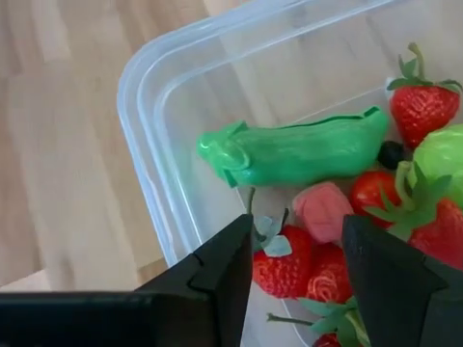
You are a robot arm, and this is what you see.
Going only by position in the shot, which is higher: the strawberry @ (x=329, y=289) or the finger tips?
In the shot, the finger tips appear higher than the strawberry @ (x=329, y=289).

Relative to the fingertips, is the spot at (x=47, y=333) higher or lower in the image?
In the image, the spot at (x=47, y=333) appears lower than the fingertips.

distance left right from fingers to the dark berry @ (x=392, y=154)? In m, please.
That's 0.050 meters right.

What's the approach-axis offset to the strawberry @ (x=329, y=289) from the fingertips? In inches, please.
0.7 inches.

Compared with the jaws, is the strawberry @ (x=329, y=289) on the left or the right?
Right, judging by the image.

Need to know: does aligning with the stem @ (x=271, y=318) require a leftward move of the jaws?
Yes

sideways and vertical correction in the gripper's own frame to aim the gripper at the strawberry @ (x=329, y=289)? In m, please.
Move 0.014 meters right and 0.040 meters down.

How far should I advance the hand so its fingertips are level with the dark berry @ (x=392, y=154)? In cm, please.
Something like 5.9 centimeters.

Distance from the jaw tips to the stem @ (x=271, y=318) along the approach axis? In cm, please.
Approximately 2.5 centimeters.

